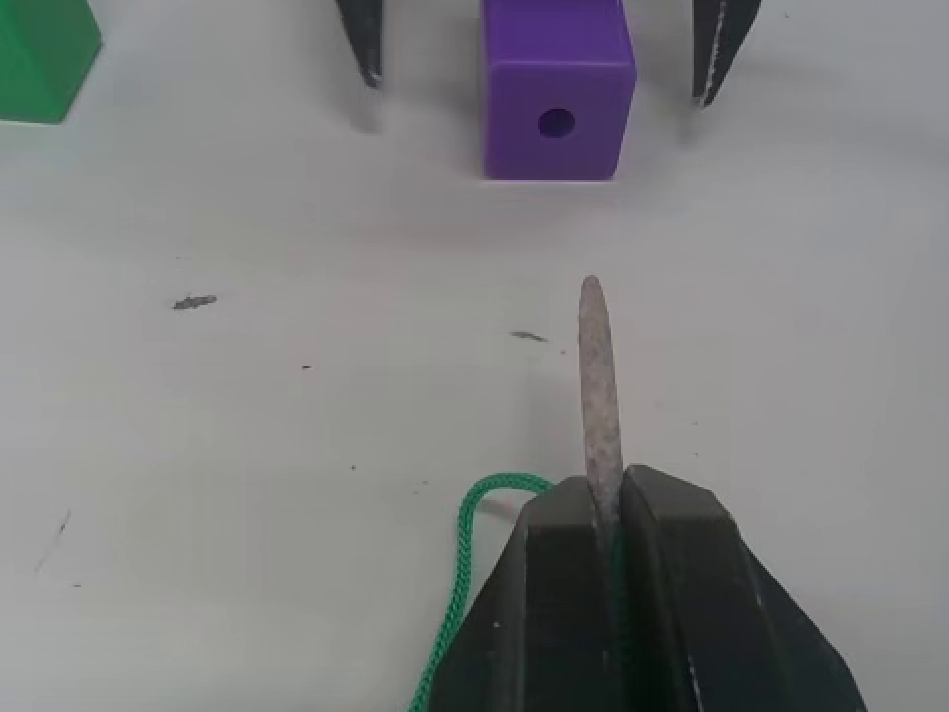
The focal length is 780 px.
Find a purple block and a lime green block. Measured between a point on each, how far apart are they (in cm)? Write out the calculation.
Purple block: at (560, 78), depth ≈ 14.4 cm
Lime green block: at (0, 24), depth ≈ 14.4 cm
Difference in the image plane ≈ 10.5 cm
Depth difference = 14.4 - 14.4 = 0.0 cm
Straight-line distance = sqrt(difference in the image plane^2 + depth difference^2) = sqrt(10.5^2 + 0.0^2) = 10.5 cm
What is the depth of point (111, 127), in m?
0.166
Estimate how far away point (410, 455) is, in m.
0.131
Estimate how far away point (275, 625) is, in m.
0.116
